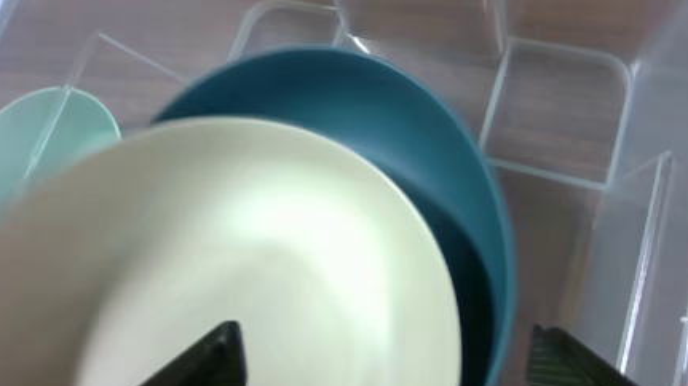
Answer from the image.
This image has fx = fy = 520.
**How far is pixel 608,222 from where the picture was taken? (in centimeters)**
24.4 cm

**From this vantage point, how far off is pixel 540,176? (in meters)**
0.265 m

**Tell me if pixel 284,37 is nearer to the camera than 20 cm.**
no

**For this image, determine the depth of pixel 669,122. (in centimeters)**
17.4 cm

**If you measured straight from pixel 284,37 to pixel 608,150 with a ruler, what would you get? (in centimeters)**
20.8 cm

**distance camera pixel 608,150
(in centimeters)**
25.7 cm

